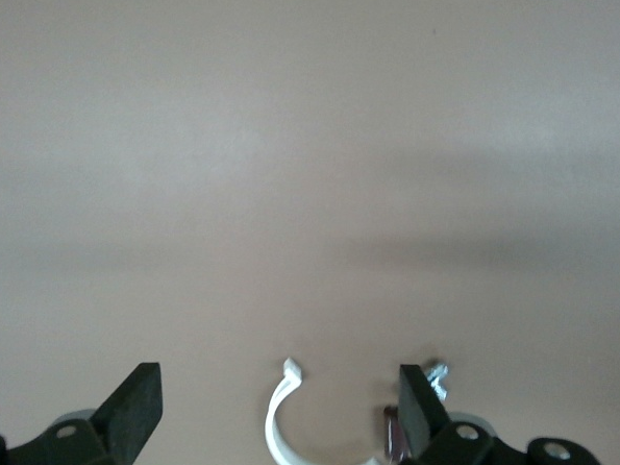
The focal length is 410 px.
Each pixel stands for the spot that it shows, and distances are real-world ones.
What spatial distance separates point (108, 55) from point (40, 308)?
31.8 cm

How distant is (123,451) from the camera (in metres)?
0.121

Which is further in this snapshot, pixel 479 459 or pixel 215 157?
pixel 215 157

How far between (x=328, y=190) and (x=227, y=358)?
9.52 inches

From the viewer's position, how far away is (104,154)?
0.459m

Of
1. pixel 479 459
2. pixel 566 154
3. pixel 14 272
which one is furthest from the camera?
pixel 14 272

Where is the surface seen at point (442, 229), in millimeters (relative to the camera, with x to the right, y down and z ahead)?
(149, -3, 457)

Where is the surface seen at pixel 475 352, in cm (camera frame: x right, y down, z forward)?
(19.8, 14.4, 48.2)

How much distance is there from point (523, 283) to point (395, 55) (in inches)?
11.48

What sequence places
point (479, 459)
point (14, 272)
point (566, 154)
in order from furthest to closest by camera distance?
point (14, 272) → point (566, 154) → point (479, 459)

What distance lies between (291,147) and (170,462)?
44.3 cm

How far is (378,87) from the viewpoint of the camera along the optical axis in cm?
43.1

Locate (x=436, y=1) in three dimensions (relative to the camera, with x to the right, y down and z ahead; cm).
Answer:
(12.9, -23.7, 41.3)

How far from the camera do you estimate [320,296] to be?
1.569ft

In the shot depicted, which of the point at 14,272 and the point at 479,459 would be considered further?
the point at 14,272

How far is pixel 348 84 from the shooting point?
43.2cm

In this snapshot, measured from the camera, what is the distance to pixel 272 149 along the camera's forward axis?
0.449 meters

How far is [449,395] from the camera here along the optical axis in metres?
0.494

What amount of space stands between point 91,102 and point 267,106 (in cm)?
20.0

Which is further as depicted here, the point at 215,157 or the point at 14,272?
the point at 14,272

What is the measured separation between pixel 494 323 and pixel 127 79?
1.648 feet

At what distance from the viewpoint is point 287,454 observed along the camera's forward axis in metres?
0.510

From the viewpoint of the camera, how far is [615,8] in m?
0.407
